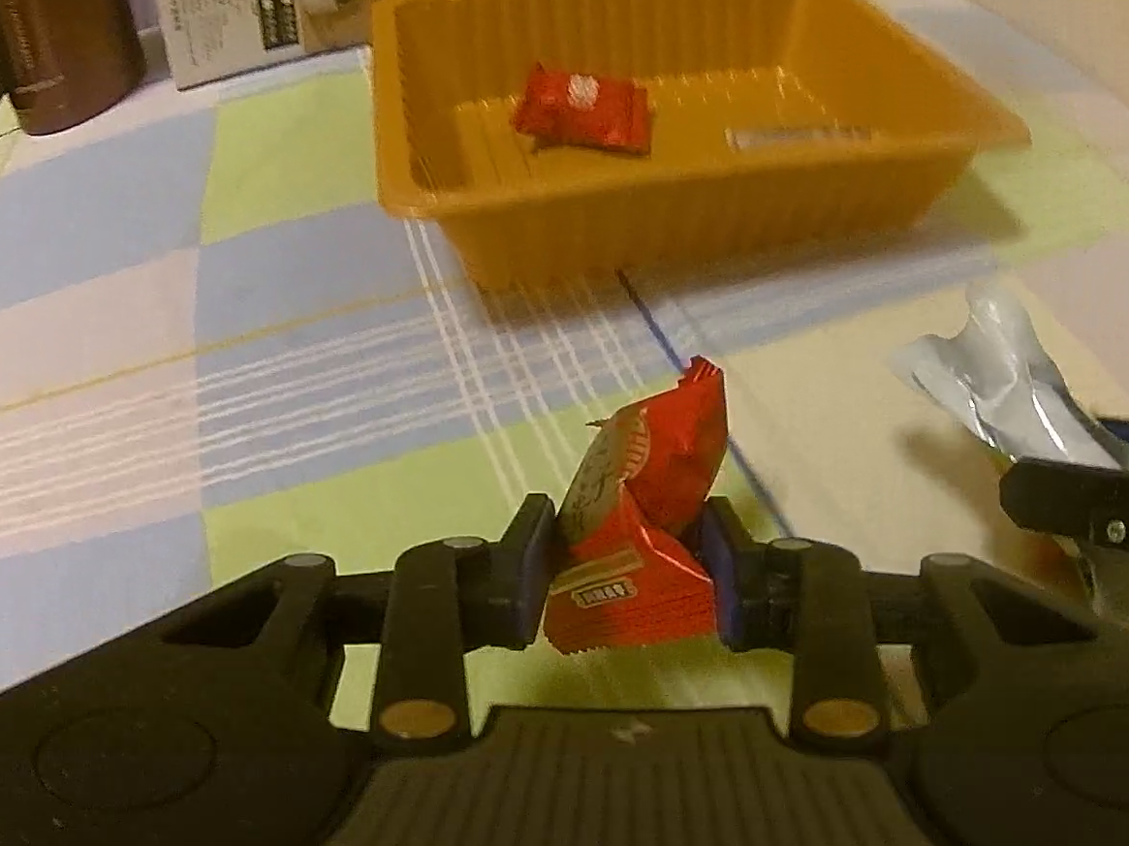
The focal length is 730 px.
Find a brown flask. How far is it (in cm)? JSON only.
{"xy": [54, 44], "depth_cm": 33.0}
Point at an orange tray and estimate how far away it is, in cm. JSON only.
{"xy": [775, 44], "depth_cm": 42.2}
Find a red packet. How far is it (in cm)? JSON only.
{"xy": [587, 109], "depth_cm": 34.5}
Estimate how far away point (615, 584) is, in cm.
13.6
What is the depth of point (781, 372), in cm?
26.7
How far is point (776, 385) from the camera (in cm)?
26.3
